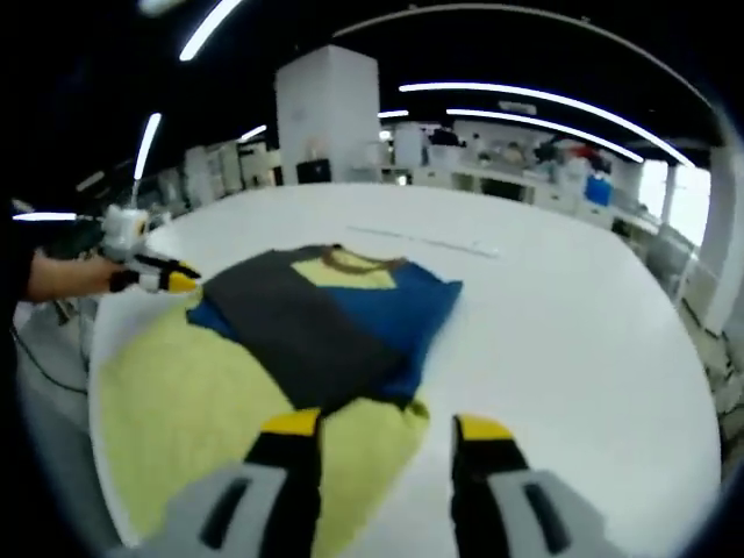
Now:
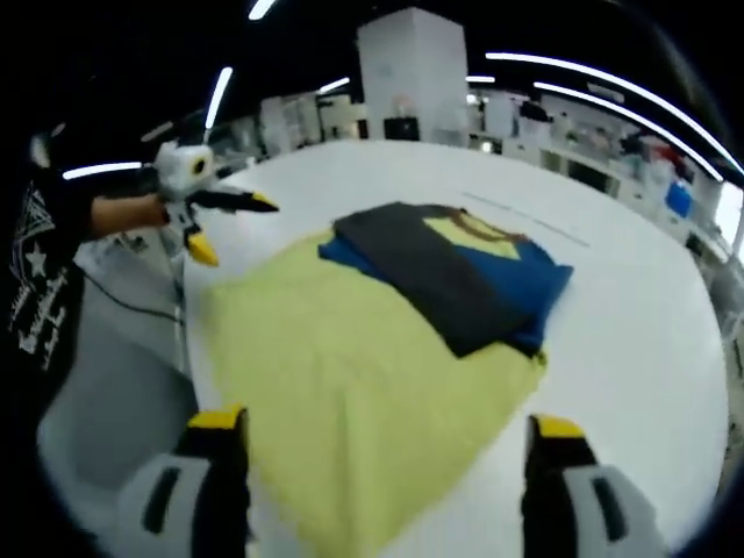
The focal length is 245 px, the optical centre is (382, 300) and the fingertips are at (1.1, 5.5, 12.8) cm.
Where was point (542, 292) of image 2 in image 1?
[420, 320]
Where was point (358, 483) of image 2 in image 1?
out of view
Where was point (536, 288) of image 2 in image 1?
[413, 317]
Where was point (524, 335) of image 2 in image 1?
[393, 383]
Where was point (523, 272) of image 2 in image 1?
[398, 301]
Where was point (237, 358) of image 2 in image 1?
[118, 434]
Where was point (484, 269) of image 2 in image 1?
[348, 308]
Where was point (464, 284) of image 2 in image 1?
[319, 332]
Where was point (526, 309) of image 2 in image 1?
[395, 348]
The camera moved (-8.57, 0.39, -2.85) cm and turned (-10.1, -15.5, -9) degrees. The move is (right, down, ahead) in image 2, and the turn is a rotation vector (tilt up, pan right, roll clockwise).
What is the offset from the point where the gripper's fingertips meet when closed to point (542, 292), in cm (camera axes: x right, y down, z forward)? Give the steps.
Match in image 1: (420, 320)
Lens distortion: too large to triangulate
Estimated depth ≈ 22.3 cm
Right of the camera ≈ 17.2 cm
Down from the camera ≈ -0.9 cm
From the fingertips = (right, down, depth) − fingertips = (17.2, -0.9, 22.3) − (1.1, 5.5, 12.8) = (16.1, -6.4, 9.5) cm
Between the fingers? no
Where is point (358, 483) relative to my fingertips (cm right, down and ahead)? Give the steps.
Match in image 1: out of view, so can't triangulate
Estimated depth ≈ 13.0 cm
Right of the camera ≈ -1.6 cm
Down from the camera ≈ 12.3 cm
From the fingertips = (right, down, depth) − fingertips = (-1.6, 12.3, 13.0) − (1.1, 5.5, 12.8) = (-2.7, 6.8, 0.2) cm
Between the fingers? no
